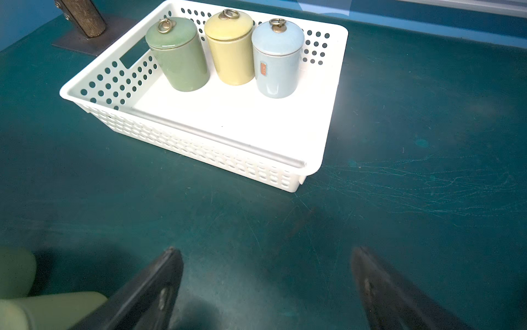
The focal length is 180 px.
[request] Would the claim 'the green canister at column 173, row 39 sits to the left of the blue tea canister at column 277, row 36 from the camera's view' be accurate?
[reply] Yes.
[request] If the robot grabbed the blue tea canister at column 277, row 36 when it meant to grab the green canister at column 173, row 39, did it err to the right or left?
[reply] Right.
